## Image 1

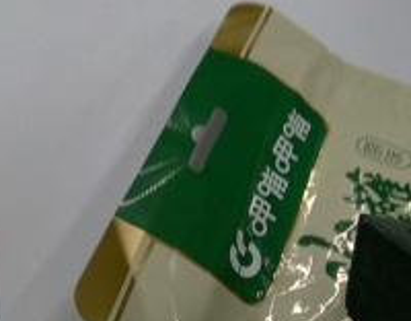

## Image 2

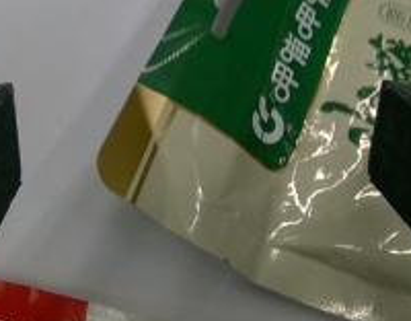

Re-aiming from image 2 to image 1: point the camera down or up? Up
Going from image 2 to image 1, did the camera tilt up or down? Up
